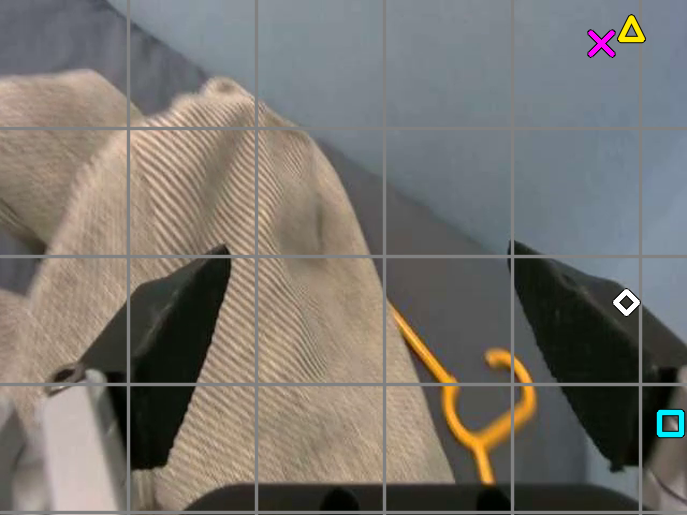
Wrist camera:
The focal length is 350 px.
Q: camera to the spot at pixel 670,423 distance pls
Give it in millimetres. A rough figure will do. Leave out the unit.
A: 65
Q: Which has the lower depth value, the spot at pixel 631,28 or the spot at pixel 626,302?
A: spot at pixel 626,302
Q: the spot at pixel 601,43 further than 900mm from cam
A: nope
